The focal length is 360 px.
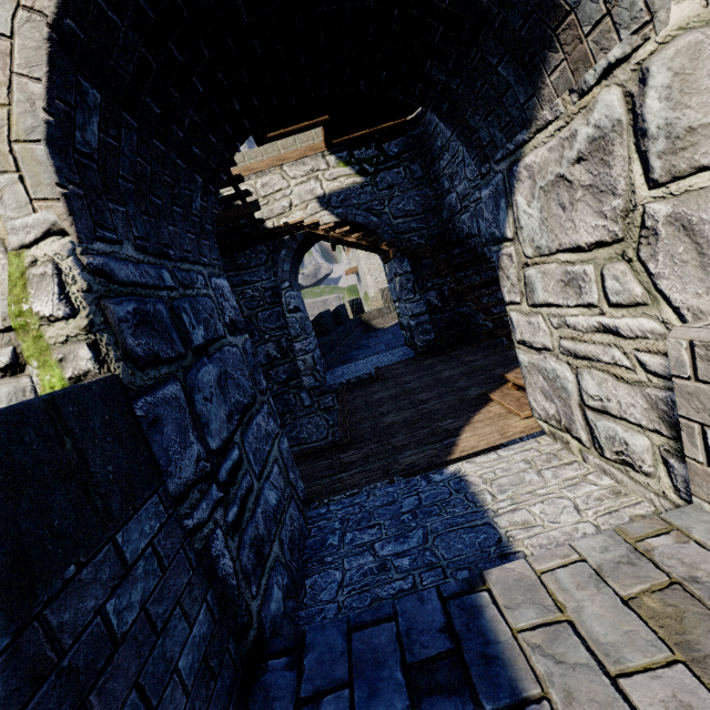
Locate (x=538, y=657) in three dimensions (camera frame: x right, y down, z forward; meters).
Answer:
(0.79, 1.29, 1.52)

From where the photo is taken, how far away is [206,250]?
3266mm

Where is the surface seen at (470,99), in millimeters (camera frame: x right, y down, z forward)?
(982, -2165, 3006)

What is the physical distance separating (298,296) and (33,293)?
9.04 meters

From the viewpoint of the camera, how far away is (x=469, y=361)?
786 centimetres

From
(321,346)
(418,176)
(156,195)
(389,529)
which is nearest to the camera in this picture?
(156,195)

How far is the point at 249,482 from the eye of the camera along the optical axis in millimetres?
2590

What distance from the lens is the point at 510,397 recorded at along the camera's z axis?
16.4ft

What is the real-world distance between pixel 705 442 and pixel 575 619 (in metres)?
1.12

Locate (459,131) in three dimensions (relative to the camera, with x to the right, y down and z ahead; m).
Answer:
(1.02, -2.18, 3.46)

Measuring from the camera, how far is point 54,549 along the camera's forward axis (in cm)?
108

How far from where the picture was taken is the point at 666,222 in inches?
73.2

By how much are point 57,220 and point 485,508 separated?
11.7 feet

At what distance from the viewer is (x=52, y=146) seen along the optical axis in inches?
60.6

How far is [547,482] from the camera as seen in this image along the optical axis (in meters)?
3.28

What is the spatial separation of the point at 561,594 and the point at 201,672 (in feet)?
5.64

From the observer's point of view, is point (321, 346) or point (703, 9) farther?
point (321, 346)

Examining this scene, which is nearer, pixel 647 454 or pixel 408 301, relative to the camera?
pixel 647 454

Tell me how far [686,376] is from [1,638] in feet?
9.19

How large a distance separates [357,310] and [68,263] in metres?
18.4

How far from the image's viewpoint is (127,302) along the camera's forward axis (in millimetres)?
1793

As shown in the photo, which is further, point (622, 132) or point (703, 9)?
point (622, 132)

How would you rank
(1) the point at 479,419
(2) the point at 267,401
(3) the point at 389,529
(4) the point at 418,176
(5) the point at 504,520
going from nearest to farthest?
(5) the point at 504,520
(3) the point at 389,529
(2) the point at 267,401
(1) the point at 479,419
(4) the point at 418,176
